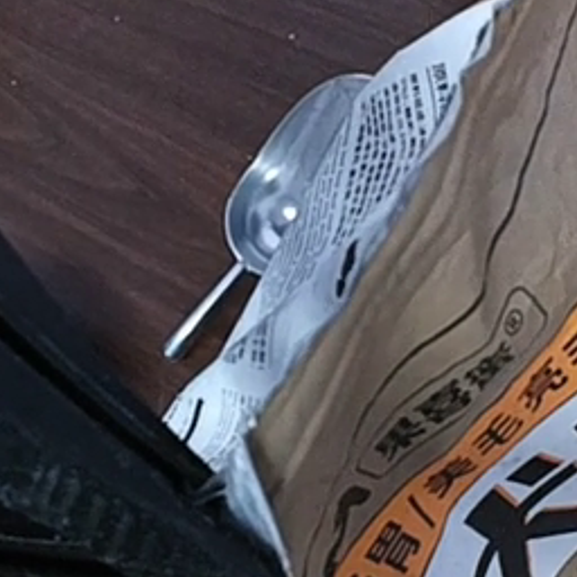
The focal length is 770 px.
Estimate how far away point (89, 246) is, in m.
0.452
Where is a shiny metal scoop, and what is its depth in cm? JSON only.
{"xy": [267, 201], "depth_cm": 39.7}
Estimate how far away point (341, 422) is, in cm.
10.5
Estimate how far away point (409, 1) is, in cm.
46.0
